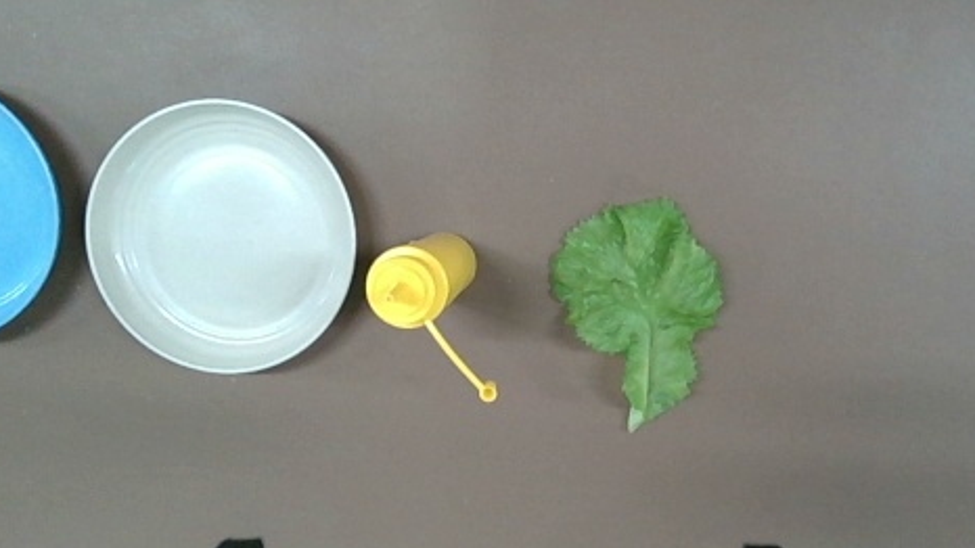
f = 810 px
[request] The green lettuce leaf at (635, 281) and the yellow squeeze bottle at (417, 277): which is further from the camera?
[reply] The green lettuce leaf.
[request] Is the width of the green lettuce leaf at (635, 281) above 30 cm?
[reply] Nope.
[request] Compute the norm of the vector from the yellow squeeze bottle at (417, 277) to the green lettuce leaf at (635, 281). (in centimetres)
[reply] 19 cm.
